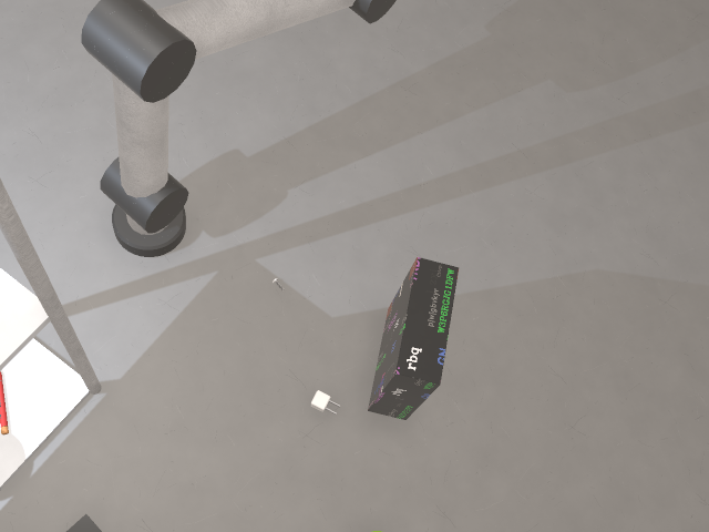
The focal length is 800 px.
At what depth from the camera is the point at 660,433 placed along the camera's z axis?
126.6cm

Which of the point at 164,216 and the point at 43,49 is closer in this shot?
the point at 164,216

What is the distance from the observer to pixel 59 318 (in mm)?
863

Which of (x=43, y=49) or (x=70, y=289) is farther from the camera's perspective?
(x=43, y=49)

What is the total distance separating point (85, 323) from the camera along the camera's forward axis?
118.9cm

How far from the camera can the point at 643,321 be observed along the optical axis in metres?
1.342

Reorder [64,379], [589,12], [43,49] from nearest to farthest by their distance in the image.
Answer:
[64,379], [43,49], [589,12]

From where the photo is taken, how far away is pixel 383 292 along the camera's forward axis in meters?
1.288

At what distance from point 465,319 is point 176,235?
479 mm

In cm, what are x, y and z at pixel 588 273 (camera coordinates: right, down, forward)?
(40.1, 1.2, 136.3)

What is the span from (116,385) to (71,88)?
52.7cm

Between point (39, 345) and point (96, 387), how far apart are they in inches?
4.38

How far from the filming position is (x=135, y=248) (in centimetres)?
121.9

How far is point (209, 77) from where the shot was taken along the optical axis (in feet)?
4.594

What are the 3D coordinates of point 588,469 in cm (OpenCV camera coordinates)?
(36.0, 31.3, 122.3)

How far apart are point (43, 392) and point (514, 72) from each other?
1.003m

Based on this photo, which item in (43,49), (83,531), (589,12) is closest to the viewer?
(83,531)

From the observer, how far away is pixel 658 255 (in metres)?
1.401

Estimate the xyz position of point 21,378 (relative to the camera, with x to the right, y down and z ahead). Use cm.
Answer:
(-47.3, 16.0, 113.0)

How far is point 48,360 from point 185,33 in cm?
53.3

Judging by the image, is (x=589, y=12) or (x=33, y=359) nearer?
(x=33, y=359)

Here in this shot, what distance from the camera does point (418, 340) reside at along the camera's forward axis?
1042 millimetres

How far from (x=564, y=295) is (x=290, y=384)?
487 mm
